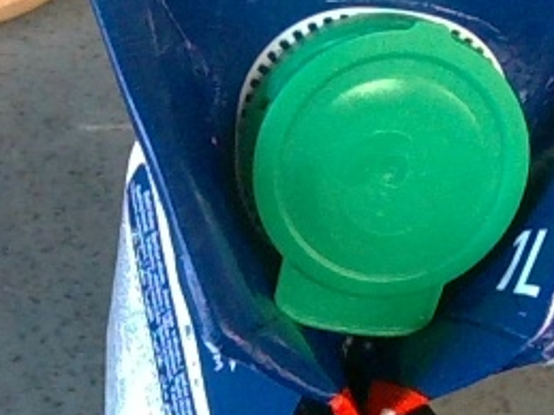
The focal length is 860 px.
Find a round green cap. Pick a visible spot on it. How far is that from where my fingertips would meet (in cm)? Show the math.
Where the fingertips would meet: at (338, 374), depth ≈ 10.2 cm
Round green cap: at (381, 172), depth ≈ 8.8 cm
Ahead = object depth - fingertip depth = 8.8 - 10.2 = -1.4 cm
Right of the fingertips ≈ 0.3 cm
Down from the fingertips ≈ -2.4 cm
Distance = √(ahead² + right² + down²) = √((-1.4)² + 0.3² + (-2.4)²) = 2.8 cm
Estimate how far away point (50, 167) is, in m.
0.30
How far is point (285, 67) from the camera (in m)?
0.09
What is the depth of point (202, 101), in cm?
9.3
